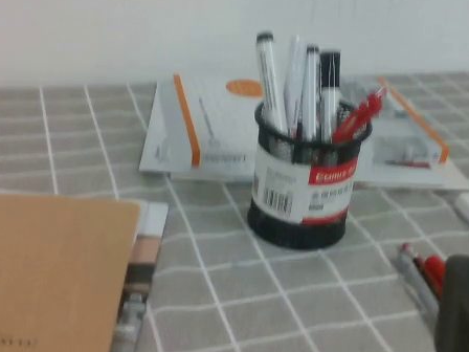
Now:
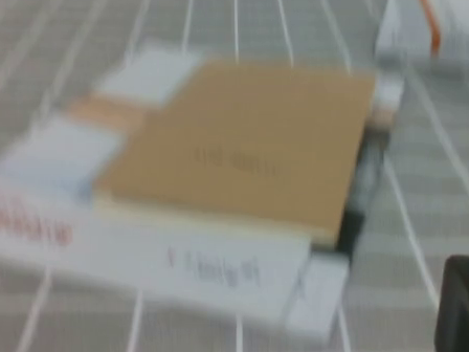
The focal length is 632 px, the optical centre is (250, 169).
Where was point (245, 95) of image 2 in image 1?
[1, 238]
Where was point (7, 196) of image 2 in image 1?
out of view
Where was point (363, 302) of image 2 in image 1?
out of view
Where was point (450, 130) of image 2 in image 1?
[209, 257]
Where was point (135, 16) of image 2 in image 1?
out of view
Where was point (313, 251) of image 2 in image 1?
out of view
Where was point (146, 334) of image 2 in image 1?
out of view
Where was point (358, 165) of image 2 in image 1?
[121, 309]
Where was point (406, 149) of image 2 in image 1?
[168, 284]
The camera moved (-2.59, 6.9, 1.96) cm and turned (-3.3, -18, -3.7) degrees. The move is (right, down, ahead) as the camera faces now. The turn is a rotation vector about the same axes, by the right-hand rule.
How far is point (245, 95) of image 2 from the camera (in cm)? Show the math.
Match in image 1: (1, 238)
Lens distortion: small
Corrected for the turn = (1, 238) rotated by (3.3, 18, 3.7) degrees = (209, 189)
Shift in y = 189 - 95 = 94 px
Pixels from centre = 189 - 169 = 20 px
Depth = (focal length * move down - pixels from centre * move ahead) / shift = (632 * 6.9 - 20 * 1.96) / 94 = (4360.8 - 39.2) / 94 = 4321.6 / 94 = 46.0 cm
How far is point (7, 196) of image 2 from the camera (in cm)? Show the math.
Match in image 1: out of view, so can't triangulate
Estimated depth ≈ 37.7 cm
